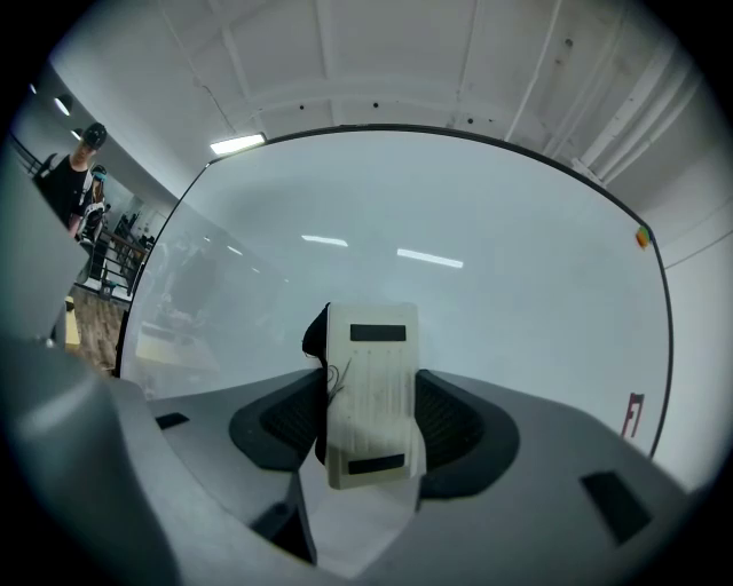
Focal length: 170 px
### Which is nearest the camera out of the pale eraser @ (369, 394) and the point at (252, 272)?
It looks like the pale eraser @ (369, 394) is nearer.

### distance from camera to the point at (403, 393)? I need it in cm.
Roughly 9 cm.

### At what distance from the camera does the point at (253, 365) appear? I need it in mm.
Roughly 143 mm.

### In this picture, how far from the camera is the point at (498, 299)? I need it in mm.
The point at (498, 299) sits about 125 mm away.

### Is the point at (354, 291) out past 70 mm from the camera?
Yep.

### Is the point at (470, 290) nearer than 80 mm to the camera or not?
Nope.

